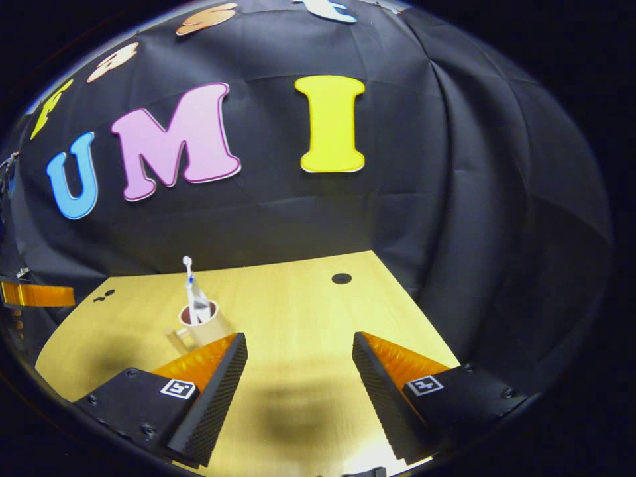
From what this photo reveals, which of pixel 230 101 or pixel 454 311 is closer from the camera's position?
pixel 230 101

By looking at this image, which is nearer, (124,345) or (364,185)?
(124,345)

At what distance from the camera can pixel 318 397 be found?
0.751 ft

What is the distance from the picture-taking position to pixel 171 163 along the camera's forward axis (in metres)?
0.432

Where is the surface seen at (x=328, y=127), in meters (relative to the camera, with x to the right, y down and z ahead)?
(0.037, -0.318, 0.474)

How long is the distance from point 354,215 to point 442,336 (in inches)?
22.76

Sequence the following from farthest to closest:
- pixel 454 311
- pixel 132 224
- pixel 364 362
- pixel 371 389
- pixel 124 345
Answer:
pixel 454 311, pixel 132 224, pixel 124 345, pixel 364 362, pixel 371 389

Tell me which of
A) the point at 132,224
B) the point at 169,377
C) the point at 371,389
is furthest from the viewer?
the point at 132,224

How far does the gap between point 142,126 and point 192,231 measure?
1.316 feet

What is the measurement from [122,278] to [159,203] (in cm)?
46.2

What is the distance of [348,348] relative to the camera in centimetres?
32.7

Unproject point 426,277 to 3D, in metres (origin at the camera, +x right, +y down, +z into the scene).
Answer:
(0.387, 0.151, 0.670)

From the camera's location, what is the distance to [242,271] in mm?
632

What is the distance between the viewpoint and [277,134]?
0.468 metres

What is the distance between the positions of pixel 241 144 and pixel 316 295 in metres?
0.466

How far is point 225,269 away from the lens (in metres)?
0.655

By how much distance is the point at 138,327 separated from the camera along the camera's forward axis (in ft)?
1.147

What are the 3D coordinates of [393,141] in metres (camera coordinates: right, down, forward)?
(0.220, -0.305, 0.514)

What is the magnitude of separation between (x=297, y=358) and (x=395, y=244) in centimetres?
52.3

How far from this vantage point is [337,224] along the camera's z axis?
632mm

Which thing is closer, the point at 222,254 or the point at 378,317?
the point at 378,317

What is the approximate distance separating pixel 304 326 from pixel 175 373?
1.140 feet

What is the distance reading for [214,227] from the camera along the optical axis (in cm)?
56.7
